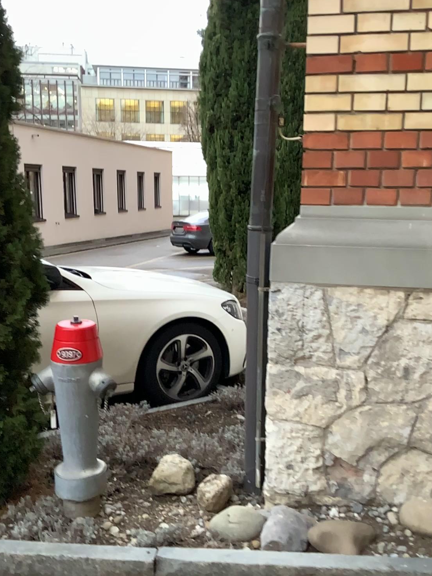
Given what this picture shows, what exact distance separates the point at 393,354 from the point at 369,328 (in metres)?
0.14

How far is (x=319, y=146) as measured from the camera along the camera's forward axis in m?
2.46

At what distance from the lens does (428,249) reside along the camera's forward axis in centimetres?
235

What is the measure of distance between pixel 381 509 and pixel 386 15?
194 centimetres

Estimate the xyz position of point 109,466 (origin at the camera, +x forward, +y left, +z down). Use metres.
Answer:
(3.30, 0.57, 0.95)

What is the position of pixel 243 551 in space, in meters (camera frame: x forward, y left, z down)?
(2.24, -0.10, 0.96)

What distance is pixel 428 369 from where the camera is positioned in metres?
2.42

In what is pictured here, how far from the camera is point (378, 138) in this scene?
2.41 m

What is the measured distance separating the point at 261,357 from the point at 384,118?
3.74ft

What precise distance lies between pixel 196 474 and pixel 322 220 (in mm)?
1491

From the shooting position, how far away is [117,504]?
2868 mm

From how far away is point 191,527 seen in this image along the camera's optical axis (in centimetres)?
262

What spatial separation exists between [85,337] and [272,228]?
88cm

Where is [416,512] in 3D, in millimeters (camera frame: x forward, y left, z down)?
(2359, -776, 871)

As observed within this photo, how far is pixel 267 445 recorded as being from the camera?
2595 mm

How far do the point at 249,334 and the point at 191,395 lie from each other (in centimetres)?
194

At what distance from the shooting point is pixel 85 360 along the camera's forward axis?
2.56 metres

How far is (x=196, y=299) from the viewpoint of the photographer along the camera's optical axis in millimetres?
4624
